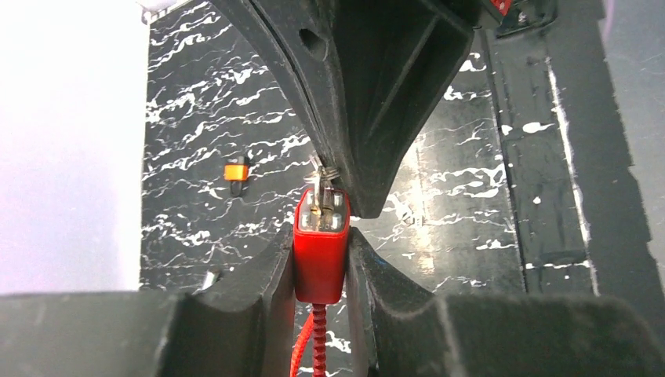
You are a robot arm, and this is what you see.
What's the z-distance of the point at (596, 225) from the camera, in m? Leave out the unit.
0.369

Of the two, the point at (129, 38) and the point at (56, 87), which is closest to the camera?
point at (56, 87)

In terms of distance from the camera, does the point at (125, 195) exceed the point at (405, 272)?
Yep

